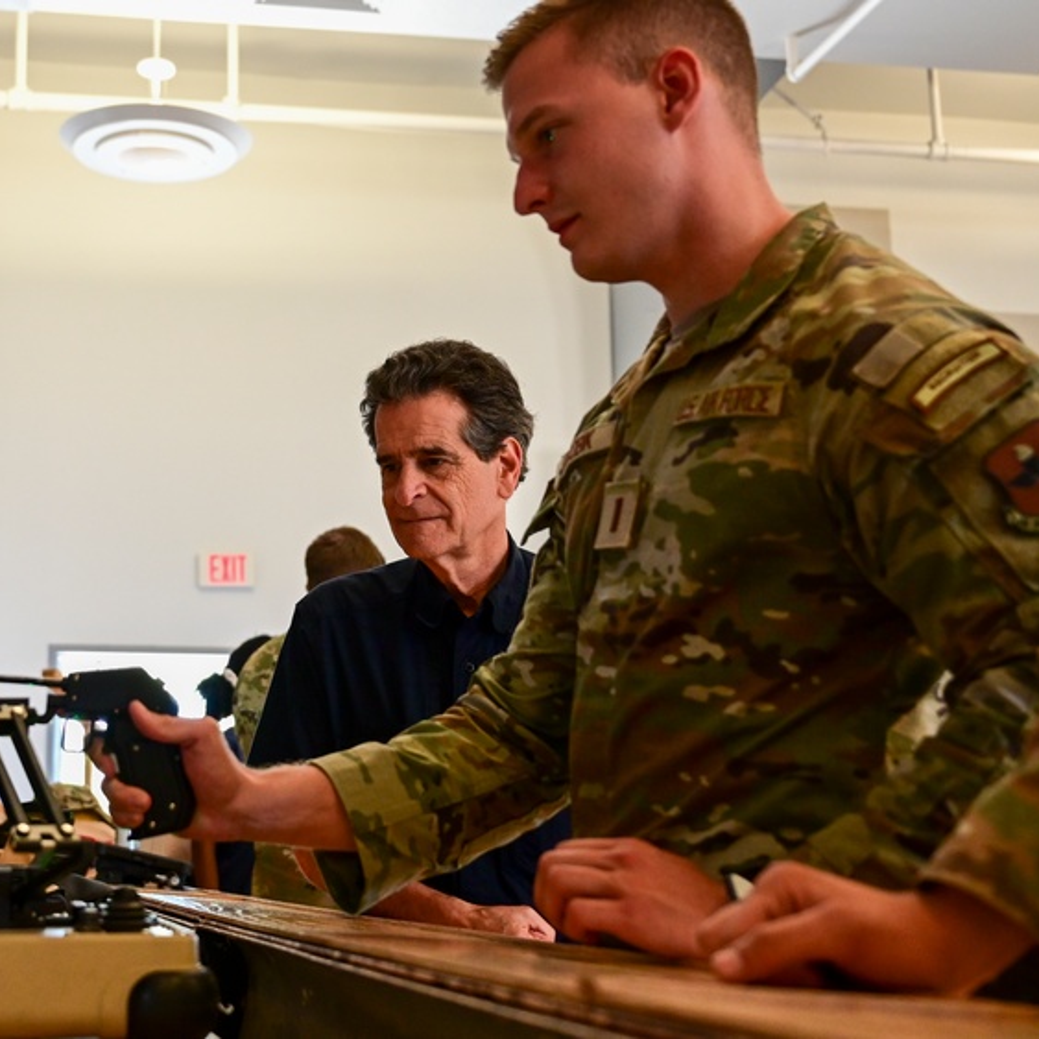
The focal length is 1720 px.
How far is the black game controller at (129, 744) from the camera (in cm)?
120.3
